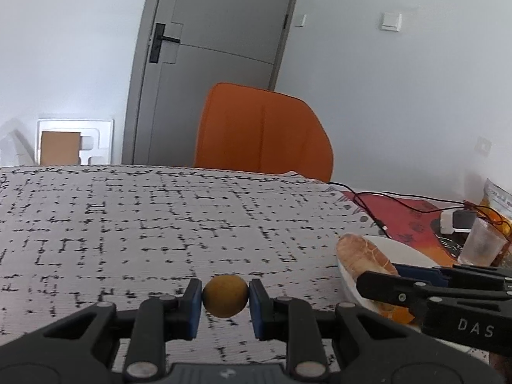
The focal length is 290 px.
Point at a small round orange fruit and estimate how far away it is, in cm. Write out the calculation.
Position in the image: (225, 295)
Edge pixels: (225, 274), (225, 318)
Apparent size = 318 - 274 = 44 px
Physical size ≈ 2.2 cm
Distance from the camera = focal length · physical size / apparent size = 290 · 2.2 / 44 = 14.5 cm
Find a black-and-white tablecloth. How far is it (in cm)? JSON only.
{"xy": [113, 230], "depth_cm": 30.6}
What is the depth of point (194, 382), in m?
0.055
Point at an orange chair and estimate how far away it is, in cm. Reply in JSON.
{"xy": [264, 133], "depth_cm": 83.9}
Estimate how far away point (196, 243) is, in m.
0.319
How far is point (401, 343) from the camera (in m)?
0.063
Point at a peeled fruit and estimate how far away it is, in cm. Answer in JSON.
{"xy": [360, 253], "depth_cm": 19.5}
